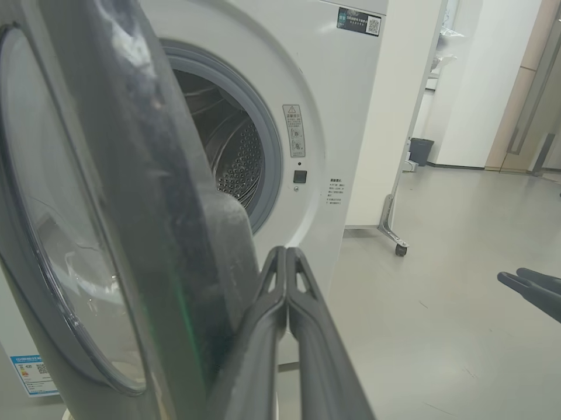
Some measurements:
Not the pixel distance, the real one: how far is the surface at 519,337 from the wheel located at 401,250? Answer: 1.7 feet.
At what distance from the camera does the wheel located at 401,250 appear? Answer: 4.1 feet.
What's the camera depth reading for the surface at 352,233? Answer: 4.7 feet.
Looking at this photo, what's the depth of the surface at 409,240? Answer: 4.7 feet.
what is distance of the surface at 519,337 to the camera Answer: 2.8 feet.
For the log: distance between the surface at 484,198 and the surface at 352,233? Answer: 5.5 feet.
